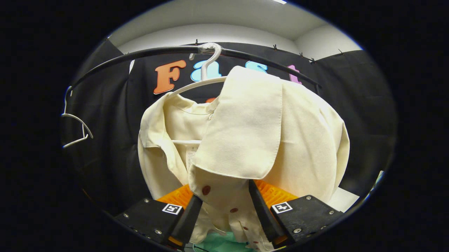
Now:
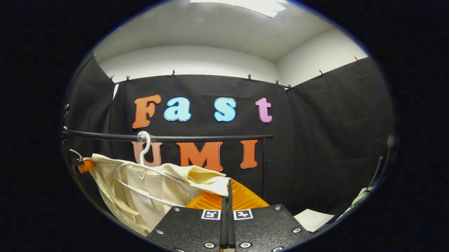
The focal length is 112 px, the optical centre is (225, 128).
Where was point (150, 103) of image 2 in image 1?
[173, 68]
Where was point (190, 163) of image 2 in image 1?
hidden
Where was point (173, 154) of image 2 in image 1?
hidden
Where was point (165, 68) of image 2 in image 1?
[186, 40]
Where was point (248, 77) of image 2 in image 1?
[274, 46]
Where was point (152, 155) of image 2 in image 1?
hidden
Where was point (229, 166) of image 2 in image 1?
hidden
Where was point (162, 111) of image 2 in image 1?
[188, 74]
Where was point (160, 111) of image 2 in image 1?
[185, 74]
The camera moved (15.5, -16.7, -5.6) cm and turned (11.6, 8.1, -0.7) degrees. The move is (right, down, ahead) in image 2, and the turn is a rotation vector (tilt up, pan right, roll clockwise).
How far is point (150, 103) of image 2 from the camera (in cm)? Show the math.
Match in image 1: (173, 68)
Lens distortion: too large to triangulate
Depth by eye ≈ 84.8 cm
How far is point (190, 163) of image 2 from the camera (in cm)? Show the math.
Match in image 1: hidden, so can't triangulate
Depth by eye ≈ 85.5 cm
